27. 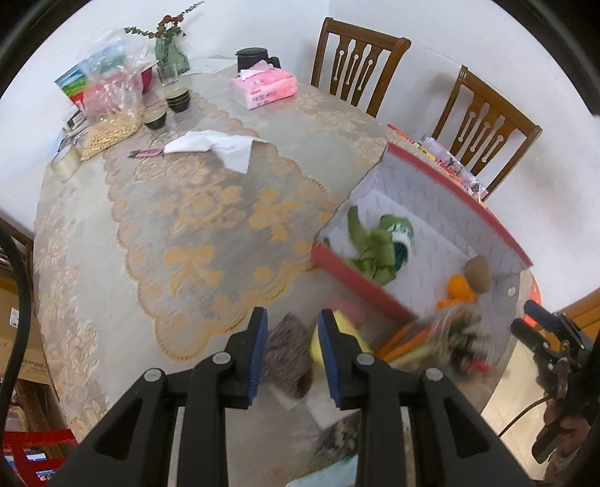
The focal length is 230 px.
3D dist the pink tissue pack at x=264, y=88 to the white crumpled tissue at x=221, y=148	21.9 cm.
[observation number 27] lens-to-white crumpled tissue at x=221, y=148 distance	32.0 cm.
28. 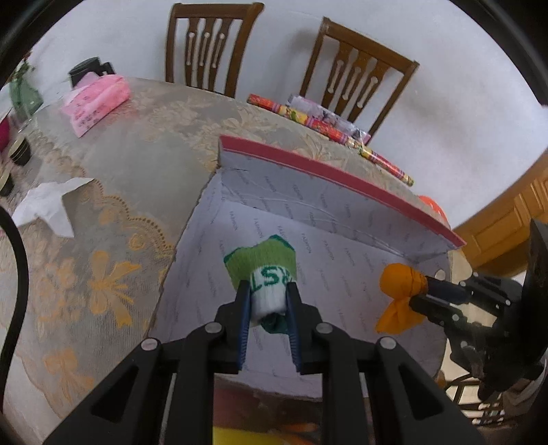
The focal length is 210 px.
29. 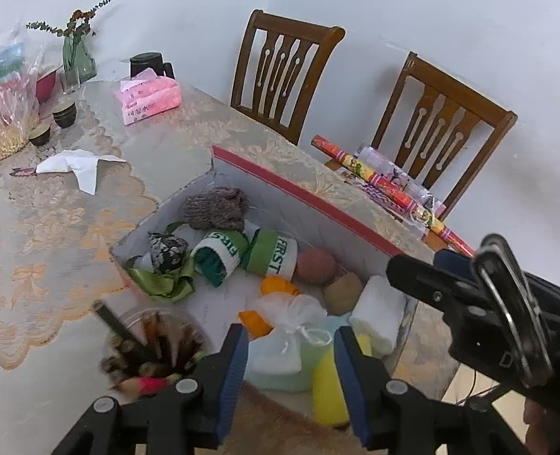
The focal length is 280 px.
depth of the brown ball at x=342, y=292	26.6 cm.
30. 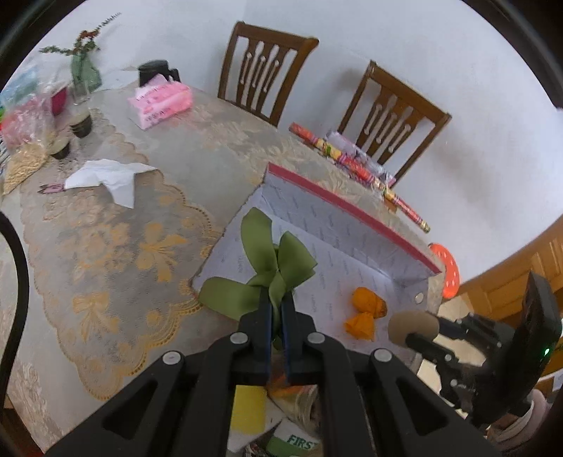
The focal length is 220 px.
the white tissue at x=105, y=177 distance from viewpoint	24.5 cm.
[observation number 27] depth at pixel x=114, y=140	38.4 cm.
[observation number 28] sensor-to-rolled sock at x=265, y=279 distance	11.6 cm.
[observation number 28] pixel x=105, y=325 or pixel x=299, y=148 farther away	Pixel x=299, y=148.
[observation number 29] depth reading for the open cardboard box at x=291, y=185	27.9 cm.
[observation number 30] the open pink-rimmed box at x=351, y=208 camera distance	23.9 cm.
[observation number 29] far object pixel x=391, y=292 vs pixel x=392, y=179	Pixel x=392, y=179.
